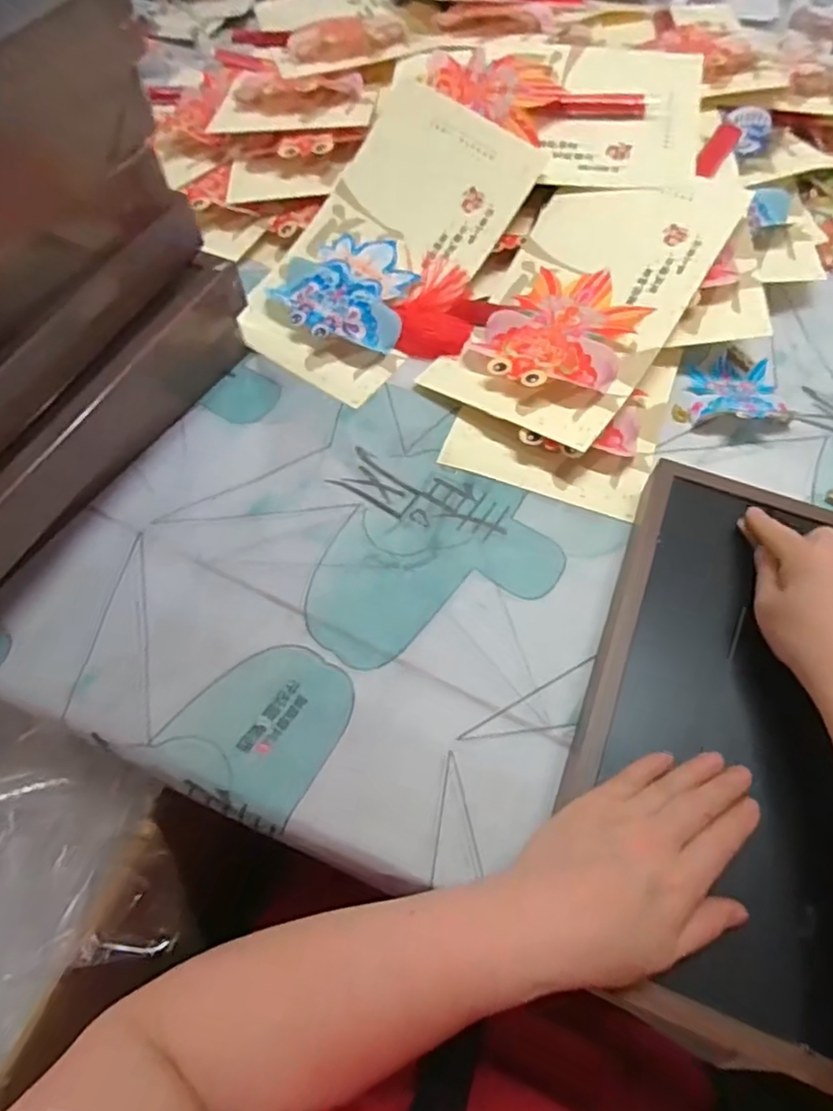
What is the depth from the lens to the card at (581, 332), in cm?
57.7
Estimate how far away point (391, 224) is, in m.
0.592
